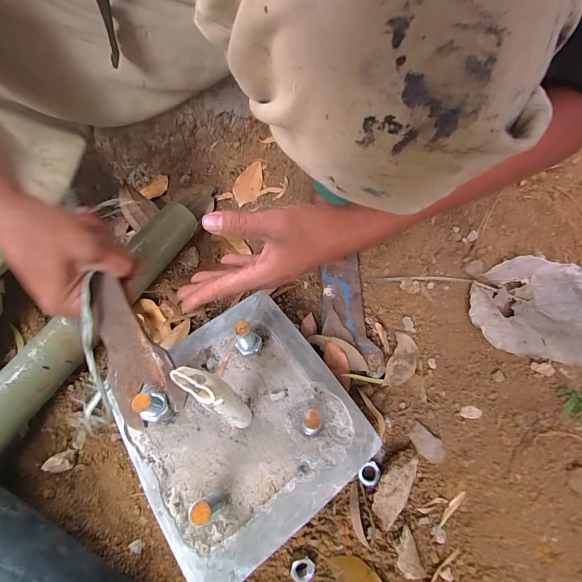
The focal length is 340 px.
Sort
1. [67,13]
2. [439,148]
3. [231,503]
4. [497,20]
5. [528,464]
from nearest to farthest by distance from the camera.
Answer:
[497,20] < [439,148] < [231,503] < [67,13] < [528,464]

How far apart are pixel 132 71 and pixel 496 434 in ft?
1.908

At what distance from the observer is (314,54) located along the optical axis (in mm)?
112

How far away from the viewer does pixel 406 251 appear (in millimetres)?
450

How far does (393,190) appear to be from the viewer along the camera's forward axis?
147mm

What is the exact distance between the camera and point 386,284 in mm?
443

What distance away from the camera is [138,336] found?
30.6 centimetres

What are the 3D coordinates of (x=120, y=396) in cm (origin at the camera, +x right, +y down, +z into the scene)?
(-15.0, 9.3, 29.5)

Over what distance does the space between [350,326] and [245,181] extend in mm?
280

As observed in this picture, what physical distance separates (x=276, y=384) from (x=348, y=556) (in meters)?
0.192

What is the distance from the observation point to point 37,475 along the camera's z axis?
1.177 ft

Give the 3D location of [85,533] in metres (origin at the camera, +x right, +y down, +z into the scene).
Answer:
(-0.209, 0.247, 0.342)

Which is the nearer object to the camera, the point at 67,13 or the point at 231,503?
the point at 231,503

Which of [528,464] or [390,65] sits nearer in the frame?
[390,65]

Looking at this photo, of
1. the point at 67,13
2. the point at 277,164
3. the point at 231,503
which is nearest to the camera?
the point at 231,503

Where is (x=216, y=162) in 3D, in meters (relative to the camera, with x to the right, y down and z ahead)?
(-0.119, -0.206, 0.537)

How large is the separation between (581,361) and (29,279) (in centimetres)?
58.3

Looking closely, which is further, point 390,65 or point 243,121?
point 243,121

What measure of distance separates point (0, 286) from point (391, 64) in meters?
0.485

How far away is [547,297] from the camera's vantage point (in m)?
0.396

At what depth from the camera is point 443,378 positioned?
1.324ft

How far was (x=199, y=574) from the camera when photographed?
0.881 ft

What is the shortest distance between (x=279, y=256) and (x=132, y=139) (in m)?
0.327
